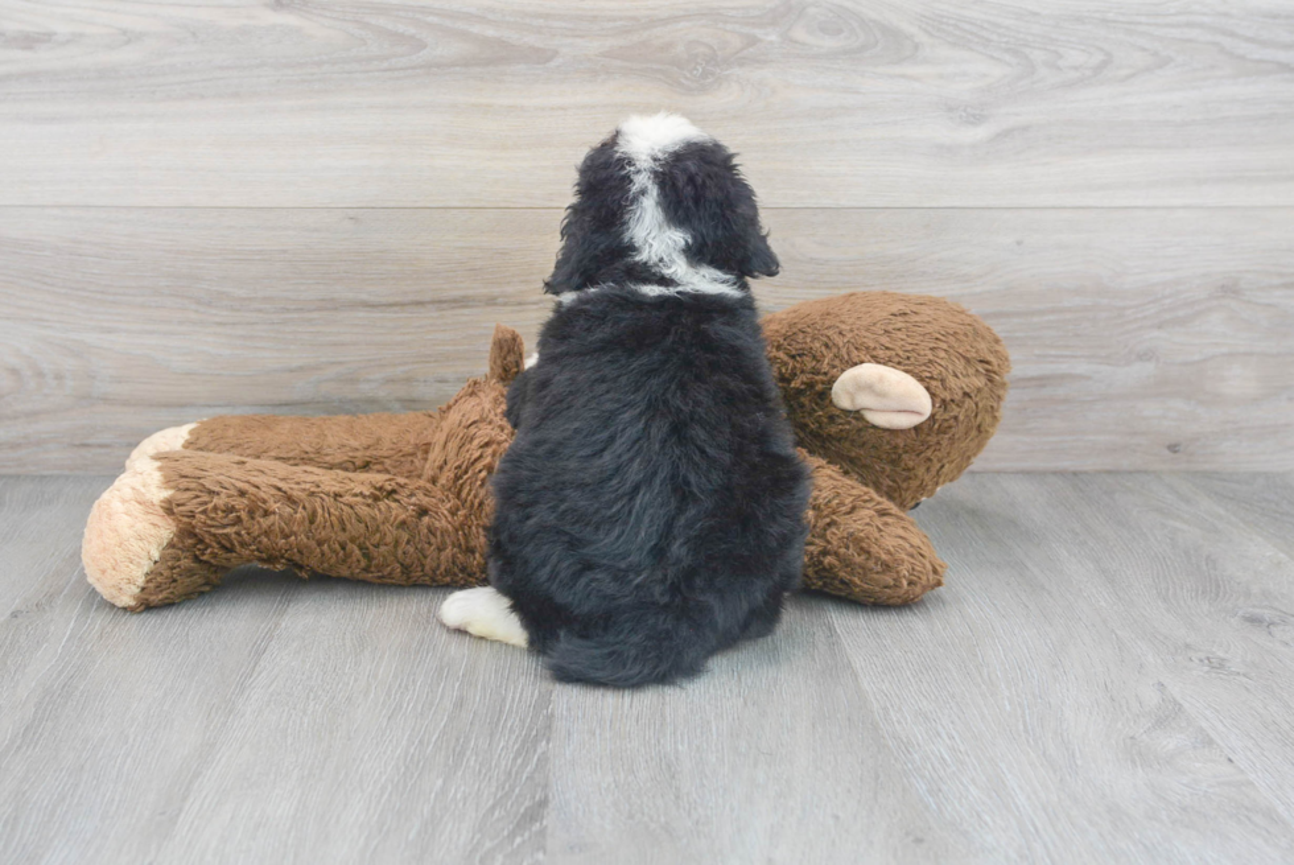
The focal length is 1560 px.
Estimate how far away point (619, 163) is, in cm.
89.7
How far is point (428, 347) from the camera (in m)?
1.168
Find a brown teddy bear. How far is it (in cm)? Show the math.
Location: (439, 470)
Opposite edges: (89, 530), (1000, 411)
Apparent span = √((1000 - 89)² + (530 - 411)²) = 919 px
Actual span ≈ 57.5 cm
Depth = focal length · actual span / apparent span = 1560 · 57.5 / 919 = 97.6 cm
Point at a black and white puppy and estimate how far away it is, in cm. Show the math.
Location: (647, 431)
Opposite edges: (619, 684), (679, 118)
Apparent span = √((679 - 619)² + (684 - 118)²) = 569 px
Actual span ≈ 32.1 cm
Depth = focal length · actual span / apparent span = 1560 · 32.1 / 569 = 88.0 cm
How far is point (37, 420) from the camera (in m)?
1.180
